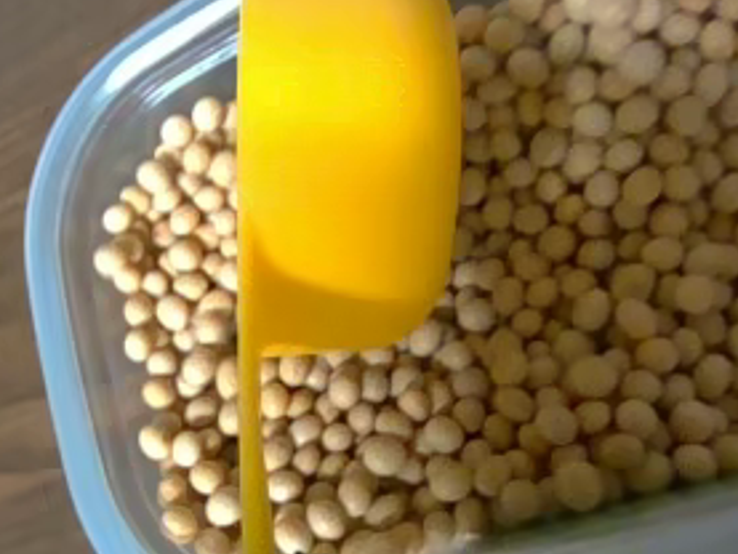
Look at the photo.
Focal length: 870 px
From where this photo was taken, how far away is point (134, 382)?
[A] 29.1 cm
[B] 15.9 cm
B

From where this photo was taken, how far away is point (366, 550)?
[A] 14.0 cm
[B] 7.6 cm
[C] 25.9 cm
A

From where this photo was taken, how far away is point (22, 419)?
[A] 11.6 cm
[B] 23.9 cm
B

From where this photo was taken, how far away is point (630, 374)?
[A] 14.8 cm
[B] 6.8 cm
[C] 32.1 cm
A

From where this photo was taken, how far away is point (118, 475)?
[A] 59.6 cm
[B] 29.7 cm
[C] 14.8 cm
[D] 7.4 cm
C

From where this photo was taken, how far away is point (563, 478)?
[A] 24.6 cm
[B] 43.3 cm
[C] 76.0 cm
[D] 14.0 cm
D

